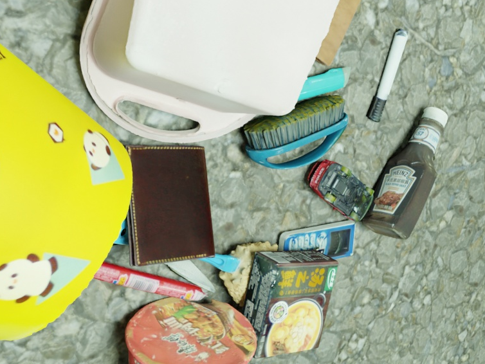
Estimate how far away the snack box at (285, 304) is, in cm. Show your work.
Edge pixels: (290, 251), (290, 353)
Physical size ≈ 12.3 cm
Size in the image = 353 - 251 = 102 px
Focal length ≈ 590 px
Distance from the camera = focal length * physical size / size in the image = 590 * 12.3 / 102 = 71.1 cm
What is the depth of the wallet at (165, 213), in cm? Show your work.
Edge pixels: (168, 145), (168, 262)
Physical size ≈ 12.1 cm
Size in the image = 262 - 145 = 117 px
Distance from the camera = focal length * physical size / size in the image = 590 * 12.1 / 117 = 61.0 cm
